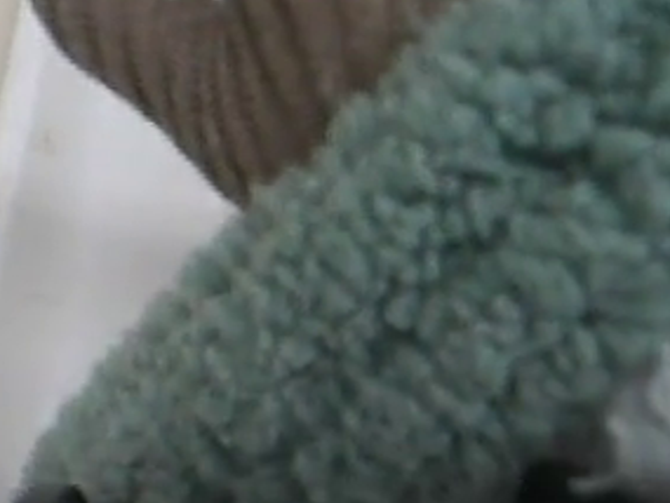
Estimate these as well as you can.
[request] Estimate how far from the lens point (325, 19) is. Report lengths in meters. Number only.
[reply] 0.108
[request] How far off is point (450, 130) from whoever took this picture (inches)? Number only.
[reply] 3.6
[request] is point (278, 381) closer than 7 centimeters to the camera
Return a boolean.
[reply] False
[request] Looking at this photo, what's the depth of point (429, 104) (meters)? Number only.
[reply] 0.094
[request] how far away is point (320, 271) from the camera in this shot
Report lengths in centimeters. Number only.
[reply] 10.1
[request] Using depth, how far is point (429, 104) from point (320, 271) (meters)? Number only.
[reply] 0.017
